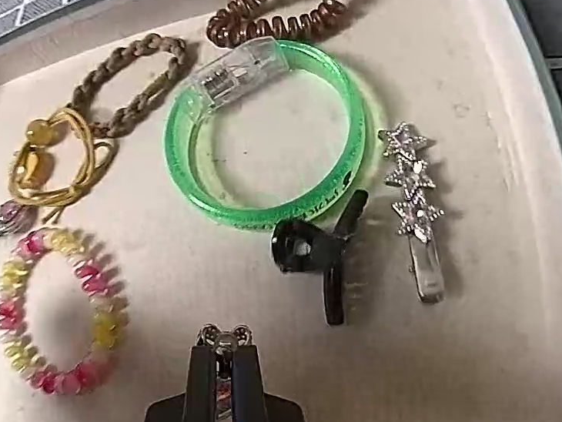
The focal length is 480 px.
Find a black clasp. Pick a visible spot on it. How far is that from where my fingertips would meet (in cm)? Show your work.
Where the fingertips would meet: at (221, 374), depth ≈ 12.9 cm
Black clasp: at (301, 247), depth ≈ 14.9 cm
Ahead = object depth - fingertip depth = 14.9 - 12.9 = 2.0 cm
Right of the fingertips ≈ 2.5 cm
Down from the fingertips ≈ -3.5 cm
Straight-line distance = sqrt(ahead^2 + right^2 + down^2) = sqrt(2.0^2 + 2.5^2 + (-3.5)^2) = 4.7 cm
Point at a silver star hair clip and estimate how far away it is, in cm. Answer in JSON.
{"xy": [416, 212], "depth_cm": 14.6}
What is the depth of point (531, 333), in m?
0.13
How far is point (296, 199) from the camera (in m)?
0.15
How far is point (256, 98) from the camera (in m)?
0.18
